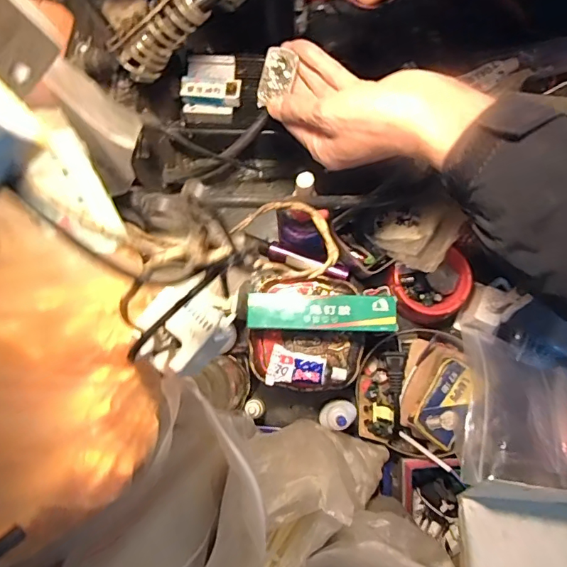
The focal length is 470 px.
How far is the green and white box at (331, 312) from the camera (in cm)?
46.1
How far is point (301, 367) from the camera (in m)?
0.45
